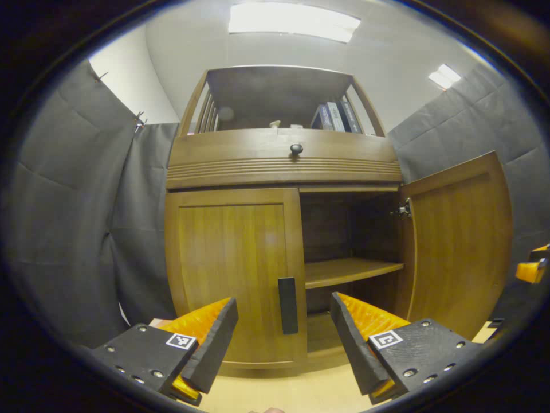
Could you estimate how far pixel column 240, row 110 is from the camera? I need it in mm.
825
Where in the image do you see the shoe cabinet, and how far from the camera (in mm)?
column 283, row 230, 356 mm
